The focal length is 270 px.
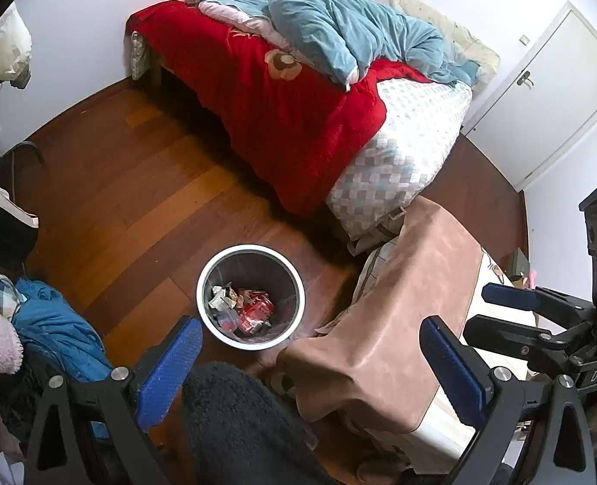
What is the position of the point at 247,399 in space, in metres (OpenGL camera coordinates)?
(-0.078, -0.234, -0.341)

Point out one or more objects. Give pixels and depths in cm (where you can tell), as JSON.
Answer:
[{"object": "bed", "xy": [410, 133], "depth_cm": 72.8}, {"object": "white door", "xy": [557, 94]}, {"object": "red blanket", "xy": [290, 120], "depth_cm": 76.3}, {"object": "round white-rimmed trash bin", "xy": [250, 251], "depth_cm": 64.6}, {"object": "table", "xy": [393, 319], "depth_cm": 47.4}]

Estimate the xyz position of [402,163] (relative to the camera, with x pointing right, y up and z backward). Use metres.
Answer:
(0.288, 0.222, -0.677)

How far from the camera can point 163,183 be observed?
95.4 centimetres

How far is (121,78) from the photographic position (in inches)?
42.25

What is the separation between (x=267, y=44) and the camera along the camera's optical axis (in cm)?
72.6

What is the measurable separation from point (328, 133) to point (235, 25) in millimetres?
619

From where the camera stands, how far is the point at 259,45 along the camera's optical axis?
72.0 centimetres

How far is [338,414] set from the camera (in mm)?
753

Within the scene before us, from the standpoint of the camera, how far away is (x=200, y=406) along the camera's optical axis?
31.0 centimetres

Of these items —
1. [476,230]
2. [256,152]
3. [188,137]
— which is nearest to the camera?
[256,152]

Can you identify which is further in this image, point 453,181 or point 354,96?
point 453,181

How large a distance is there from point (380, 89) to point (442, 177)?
3.397ft

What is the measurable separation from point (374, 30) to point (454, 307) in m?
1.163

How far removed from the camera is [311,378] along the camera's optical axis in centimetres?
48.5

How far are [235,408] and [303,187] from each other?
70.6cm

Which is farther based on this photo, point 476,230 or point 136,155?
point 476,230

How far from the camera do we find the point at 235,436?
11.23 inches
